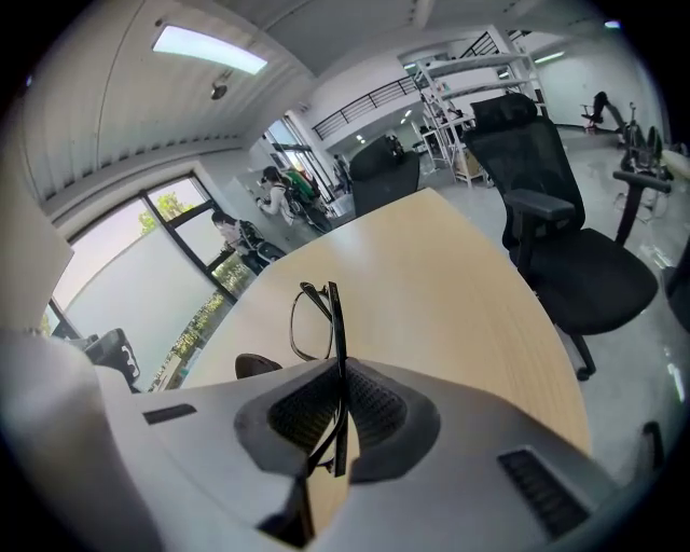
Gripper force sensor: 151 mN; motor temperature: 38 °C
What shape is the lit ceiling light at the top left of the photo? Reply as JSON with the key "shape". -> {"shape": "rectangle"}
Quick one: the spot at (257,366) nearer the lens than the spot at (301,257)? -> Yes
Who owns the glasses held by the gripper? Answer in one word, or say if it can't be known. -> Unknown
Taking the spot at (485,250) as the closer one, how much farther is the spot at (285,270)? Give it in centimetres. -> ~48 cm
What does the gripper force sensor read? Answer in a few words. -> 151 mN
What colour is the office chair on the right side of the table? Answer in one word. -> Black
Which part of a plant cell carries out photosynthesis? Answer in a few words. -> The chloroplast
